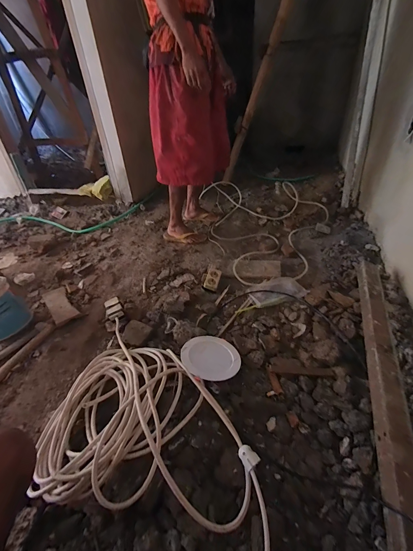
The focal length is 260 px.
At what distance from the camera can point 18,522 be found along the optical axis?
53.4 cm

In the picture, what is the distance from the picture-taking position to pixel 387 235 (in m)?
1.117

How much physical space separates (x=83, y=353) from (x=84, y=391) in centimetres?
19.6

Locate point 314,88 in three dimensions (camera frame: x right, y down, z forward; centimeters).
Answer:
(83.9, -145.2, 202.3)

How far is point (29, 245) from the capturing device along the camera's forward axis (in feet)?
5.333

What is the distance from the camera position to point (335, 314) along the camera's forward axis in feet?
2.990

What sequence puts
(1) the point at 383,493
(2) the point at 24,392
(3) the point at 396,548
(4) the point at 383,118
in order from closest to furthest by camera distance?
(3) the point at 396,548, (1) the point at 383,493, (2) the point at 24,392, (4) the point at 383,118

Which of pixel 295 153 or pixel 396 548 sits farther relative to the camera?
pixel 295 153

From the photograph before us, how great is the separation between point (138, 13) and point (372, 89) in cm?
143.2

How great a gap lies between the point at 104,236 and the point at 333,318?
1370 millimetres

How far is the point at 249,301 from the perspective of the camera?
1.009m

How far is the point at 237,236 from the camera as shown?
1.441 metres

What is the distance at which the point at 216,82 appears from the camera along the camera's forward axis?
1178 mm

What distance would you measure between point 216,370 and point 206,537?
0.342 meters

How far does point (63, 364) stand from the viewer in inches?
34.94

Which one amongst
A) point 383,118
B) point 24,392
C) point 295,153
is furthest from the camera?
point 295,153

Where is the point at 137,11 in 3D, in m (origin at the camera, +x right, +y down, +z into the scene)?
(-0.415, -1.581, 1.557)

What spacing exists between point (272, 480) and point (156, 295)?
0.764m

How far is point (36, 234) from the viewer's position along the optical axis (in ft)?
5.857

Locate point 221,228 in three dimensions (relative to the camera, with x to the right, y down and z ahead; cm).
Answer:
(8.8, -27.9, 154.0)

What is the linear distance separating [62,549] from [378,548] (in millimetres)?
595

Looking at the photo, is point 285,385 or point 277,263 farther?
point 277,263
